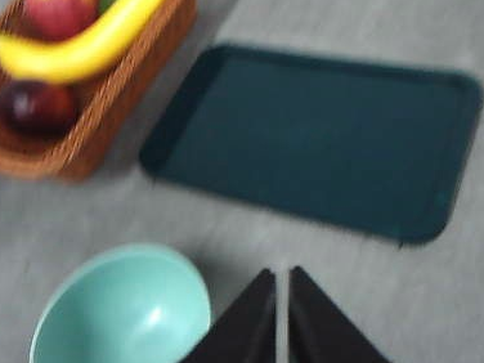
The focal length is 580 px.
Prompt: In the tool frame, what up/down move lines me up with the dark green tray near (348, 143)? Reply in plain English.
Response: In the tool frame, the vertical correction needed to align with the dark green tray near (348, 143) is 9.4 cm down.

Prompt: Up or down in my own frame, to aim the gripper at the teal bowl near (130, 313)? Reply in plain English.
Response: In the gripper's own frame, the vertical direction toward the teal bowl near (130, 313) is down.

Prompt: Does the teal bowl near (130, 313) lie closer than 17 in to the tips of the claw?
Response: yes

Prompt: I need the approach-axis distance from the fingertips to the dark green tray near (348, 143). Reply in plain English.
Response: The forward distance from the fingertips along the gripper's pointing direction to the dark green tray near (348, 143) is 33.3 cm.

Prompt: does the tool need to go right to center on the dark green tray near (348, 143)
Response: yes

